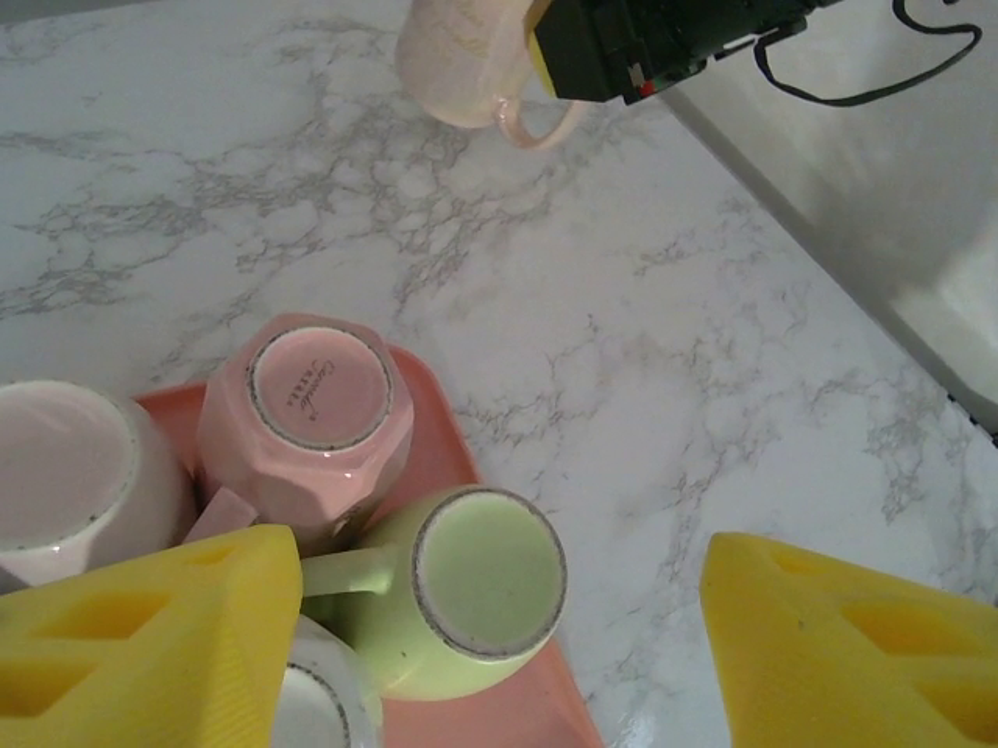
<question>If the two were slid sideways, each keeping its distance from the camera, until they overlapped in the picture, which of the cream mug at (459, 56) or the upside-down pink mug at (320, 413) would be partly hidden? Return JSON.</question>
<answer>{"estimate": "the cream mug"}</answer>
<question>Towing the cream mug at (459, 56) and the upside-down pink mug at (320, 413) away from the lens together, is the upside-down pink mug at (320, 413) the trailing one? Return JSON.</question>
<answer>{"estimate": "yes"}</answer>
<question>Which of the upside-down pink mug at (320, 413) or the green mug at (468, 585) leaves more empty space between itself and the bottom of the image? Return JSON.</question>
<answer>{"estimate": "the upside-down pink mug"}</answer>
